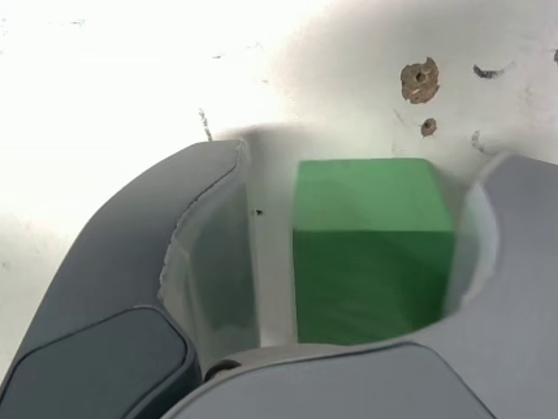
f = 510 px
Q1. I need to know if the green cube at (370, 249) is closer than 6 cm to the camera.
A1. no

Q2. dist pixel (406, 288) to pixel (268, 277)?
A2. 6.5 cm

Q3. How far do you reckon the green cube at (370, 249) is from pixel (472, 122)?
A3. 5.4 cm

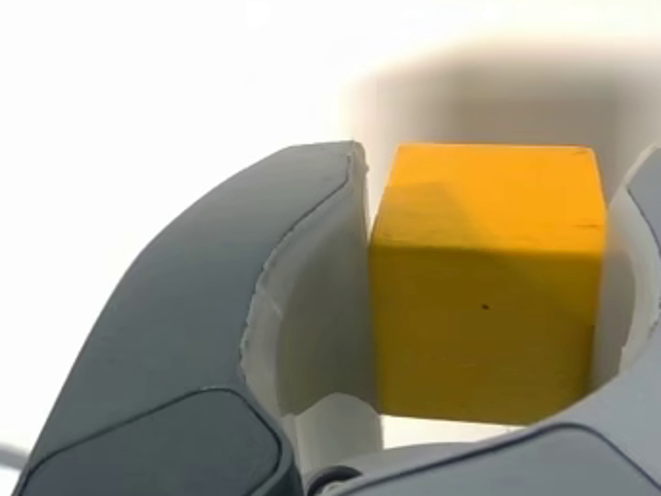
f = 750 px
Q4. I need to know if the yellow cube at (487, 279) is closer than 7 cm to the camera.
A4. no

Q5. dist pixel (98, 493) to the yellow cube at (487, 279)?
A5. 7.1 cm

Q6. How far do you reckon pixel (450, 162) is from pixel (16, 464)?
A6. 25.8 cm

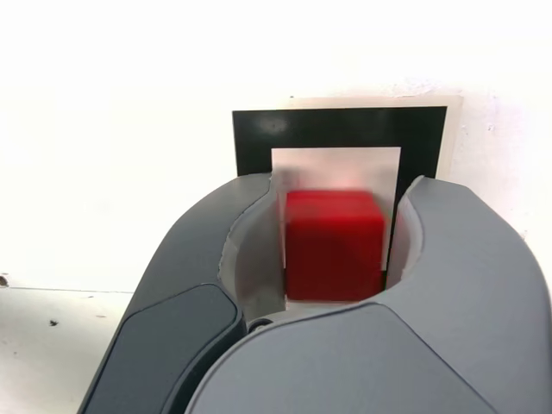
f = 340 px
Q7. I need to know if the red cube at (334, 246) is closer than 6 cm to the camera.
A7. no

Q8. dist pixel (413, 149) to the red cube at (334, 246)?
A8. 6.4 cm

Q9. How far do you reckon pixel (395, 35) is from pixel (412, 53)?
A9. 1.0 cm

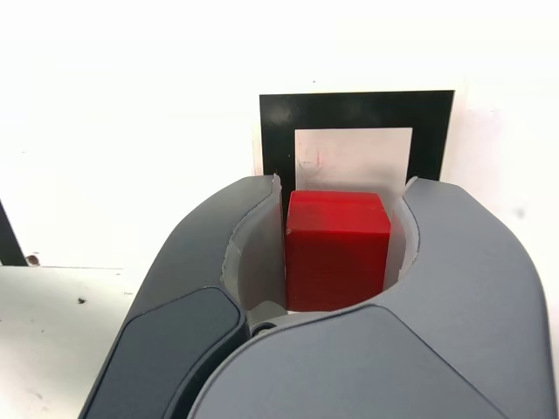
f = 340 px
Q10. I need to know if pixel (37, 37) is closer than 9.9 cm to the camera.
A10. no

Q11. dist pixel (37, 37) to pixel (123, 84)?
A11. 4.7 cm

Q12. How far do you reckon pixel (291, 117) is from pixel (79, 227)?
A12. 15.3 cm

